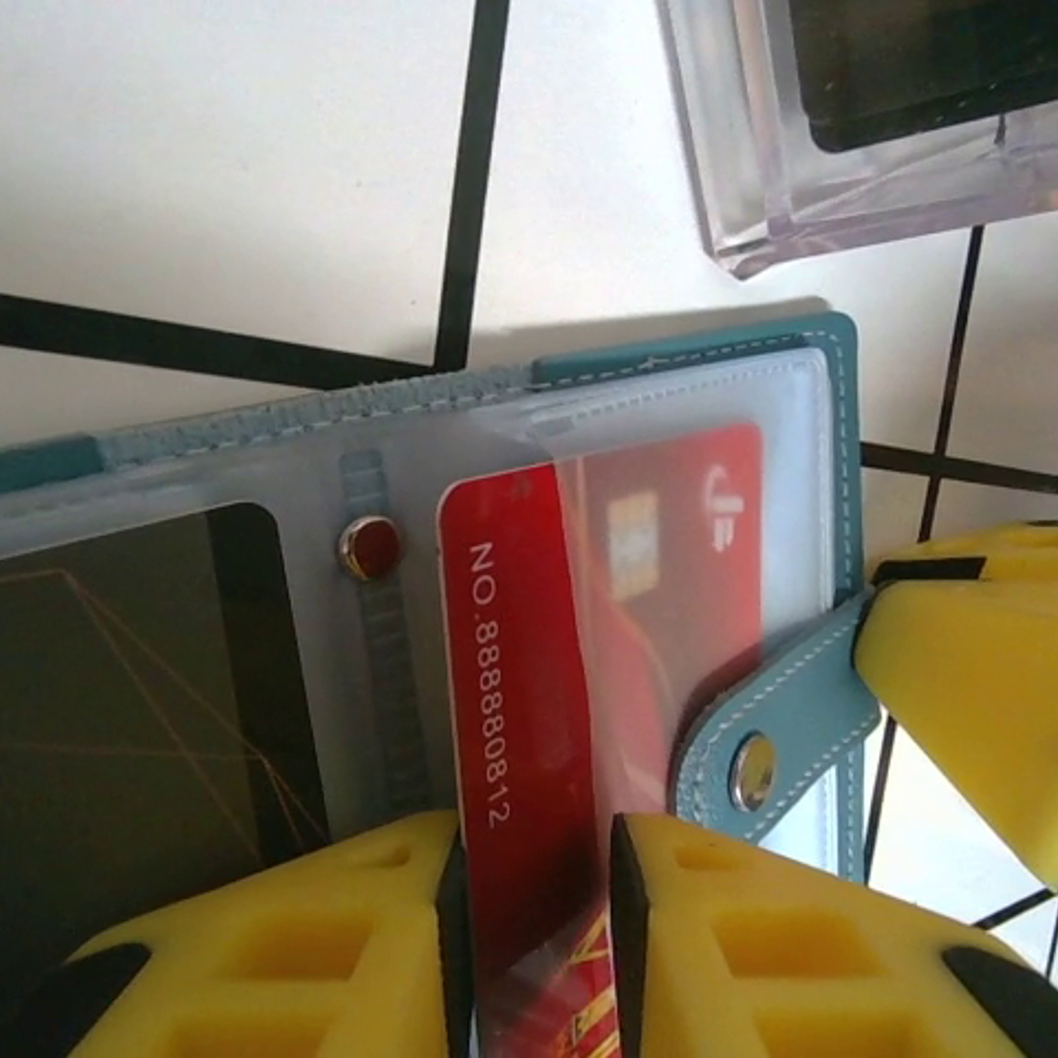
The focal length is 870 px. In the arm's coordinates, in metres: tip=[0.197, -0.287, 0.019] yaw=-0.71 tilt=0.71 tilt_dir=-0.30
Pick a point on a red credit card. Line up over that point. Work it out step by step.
Red credit card: pixel (580, 640)
Going straight down, the gripper lands at: (544, 851)
Error right in the picture ≈ 0.003 m
Error up in the picture ≈ 0.024 m
Picture right, in the arm's axes = (cos(yaw), sin(yaw)) = (cos(-0.71), sin(-0.71)) = (0.758, -0.652)
Picture up, in the arm's axes = (-sin(yaw), cos(yaw)) = (0.652, 0.758)
Move = error right × picture right + error up × picture up = 0.003 × (0.758, -0.652) + 0.024 × (0.652, 0.758) = (0.018, 0.016) m
Goal = tip + move = (0.197, -0.287) + (0.018, 0.016) = (0.215, -0.271) m
Length of the move = √(0.018² + 0.016²) = 0.024 m
Lined up already (within 0.02 m)? 0.024 ≥ 0.02, so no
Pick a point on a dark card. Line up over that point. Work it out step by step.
Dark card: pixel (54, 752)
Going straight down, the gripper lands at: (544, 851)
Error right in the picture ≈ -0.044 m
Error up in the picture ≈ 0.022 m
Picture right, in the arm's axes = (cos(yaw), sin(yaw)) = (cos(-0.71), sin(-0.71)) = (0.758, -0.652)
Picture up, in the arm's axes = (-sin(yaw), cos(yaw)) = (0.652, 0.758)
Move = error right × picture right + error up × picture up = -0.044 × (0.758, -0.652) + 0.022 × (0.652, 0.758) = (-0.019, 0.045) m
Goal = tip + move = (0.197, -0.287) + (-0.019, 0.045) = (0.178, -0.242) m
Length of the move = √((-0.019)² + 0.045²) = 0.049 m
Lined up already (within 0.02 m)? 0.049 ≥ 0.02, so no
